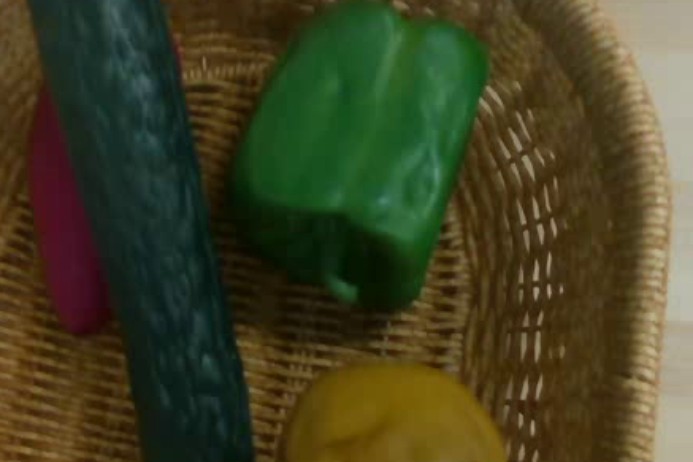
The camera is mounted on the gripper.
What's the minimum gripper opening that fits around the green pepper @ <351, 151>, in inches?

2.4

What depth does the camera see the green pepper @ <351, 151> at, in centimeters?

27.2

